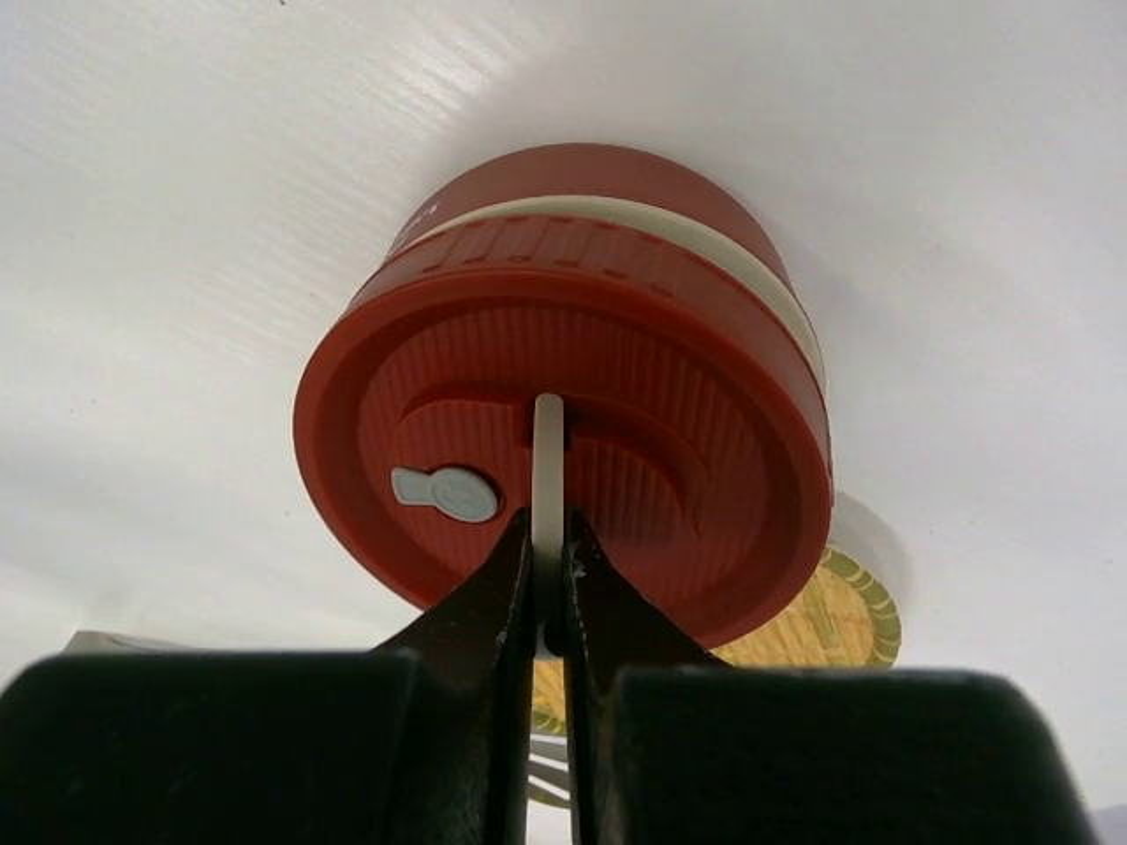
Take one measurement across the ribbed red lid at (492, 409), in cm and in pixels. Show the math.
Real size ≈ 10.3 cm
Edge pixels: (300, 384), (829, 455)
Apparent size = √((829 − 300)² + (455 − 384)²) = 534 px
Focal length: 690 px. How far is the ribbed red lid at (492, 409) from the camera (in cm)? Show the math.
Distance = focal length × real size / apparent size = 690 × 10.3 / 534 = 13.3 cm
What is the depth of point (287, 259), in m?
0.190
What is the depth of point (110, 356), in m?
0.219
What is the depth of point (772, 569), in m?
0.149
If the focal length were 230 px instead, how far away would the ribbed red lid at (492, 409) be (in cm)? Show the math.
Distance = focal length × real size / apparent size = 230 × 10.3 / 534 = 4.4 cm
